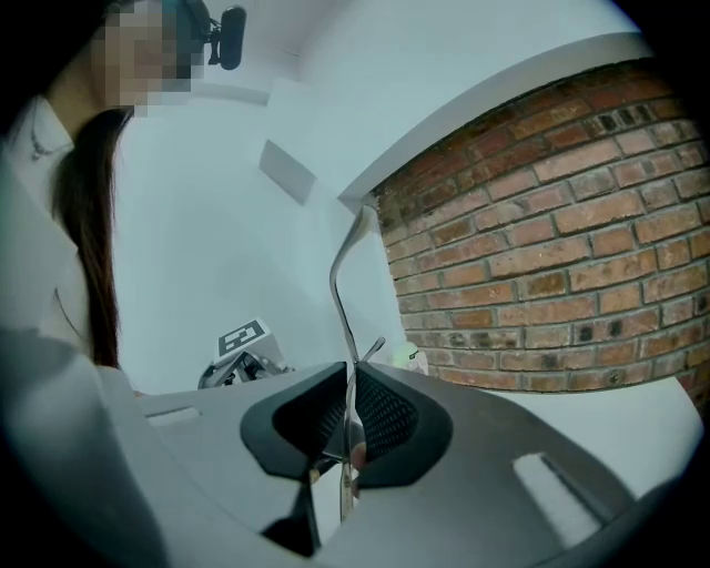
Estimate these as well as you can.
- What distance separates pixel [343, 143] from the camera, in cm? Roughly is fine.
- Maybe 46 cm.
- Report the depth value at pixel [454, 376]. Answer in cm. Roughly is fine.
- It's 43 cm away.
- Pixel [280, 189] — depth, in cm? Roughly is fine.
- The depth is 56 cm.
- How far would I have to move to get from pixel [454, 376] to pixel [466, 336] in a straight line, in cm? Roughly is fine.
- Roughly 14 cm.
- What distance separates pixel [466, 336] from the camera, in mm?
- Maybe 398 mm.
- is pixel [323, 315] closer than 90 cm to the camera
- Yep.
